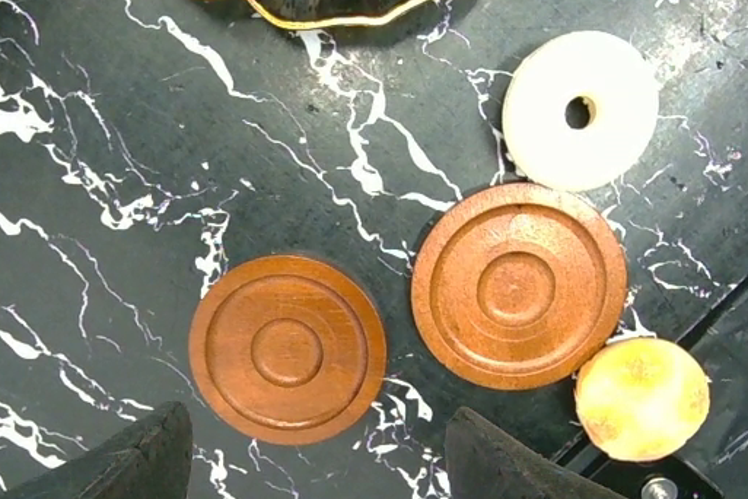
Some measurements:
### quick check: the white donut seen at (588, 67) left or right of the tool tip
Right, that's it.

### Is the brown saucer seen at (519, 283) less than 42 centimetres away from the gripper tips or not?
Yes.

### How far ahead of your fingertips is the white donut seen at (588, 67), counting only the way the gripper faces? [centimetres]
Estimated 19.0 centimetres.

